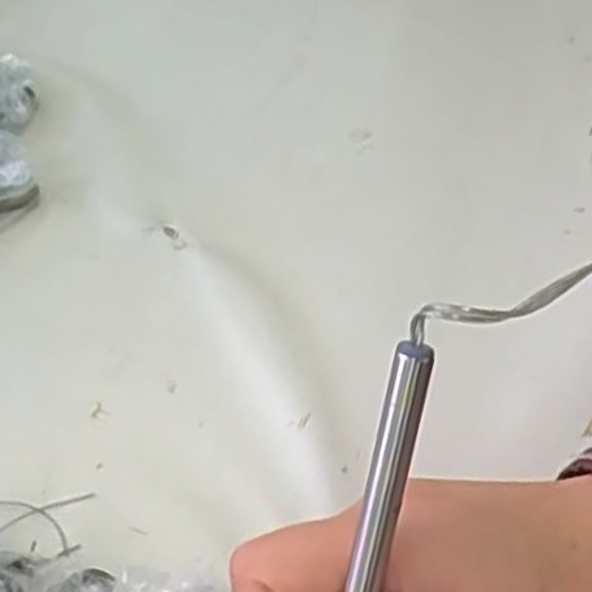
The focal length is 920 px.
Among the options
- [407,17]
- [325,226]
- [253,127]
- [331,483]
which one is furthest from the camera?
[407,17]

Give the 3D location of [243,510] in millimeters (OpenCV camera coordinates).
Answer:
(-18, 74, 315)

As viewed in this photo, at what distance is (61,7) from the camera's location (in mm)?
559

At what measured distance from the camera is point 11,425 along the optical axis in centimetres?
35.9

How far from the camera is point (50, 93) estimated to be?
1.668 feet

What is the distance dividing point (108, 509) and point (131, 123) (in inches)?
8.81

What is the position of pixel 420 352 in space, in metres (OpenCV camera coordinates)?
(0.027, 0.012, 0.199)

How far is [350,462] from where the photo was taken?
1.058 feet

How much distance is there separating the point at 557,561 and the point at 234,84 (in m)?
0.34

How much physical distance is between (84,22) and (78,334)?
9.10 inches

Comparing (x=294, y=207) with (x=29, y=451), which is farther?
(x=294, y=207)

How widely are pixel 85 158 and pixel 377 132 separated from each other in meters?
0.14

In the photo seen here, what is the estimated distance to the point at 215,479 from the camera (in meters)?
0.33

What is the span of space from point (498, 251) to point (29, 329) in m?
0.20

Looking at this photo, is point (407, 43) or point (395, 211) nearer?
point (395, 211)

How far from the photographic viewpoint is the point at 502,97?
46.2 centimetres

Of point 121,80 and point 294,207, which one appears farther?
point 121,80

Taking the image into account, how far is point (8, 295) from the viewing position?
413 mm

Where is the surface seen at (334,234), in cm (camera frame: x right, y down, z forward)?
(1.8, -2.7, 40.7)

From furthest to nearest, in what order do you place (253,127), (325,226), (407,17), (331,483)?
(407,17)
(253,127)
(325,226)
(331,483)

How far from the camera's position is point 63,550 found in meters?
0.32

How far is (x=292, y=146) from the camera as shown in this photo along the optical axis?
17.69 inches

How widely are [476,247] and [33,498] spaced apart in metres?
0.20
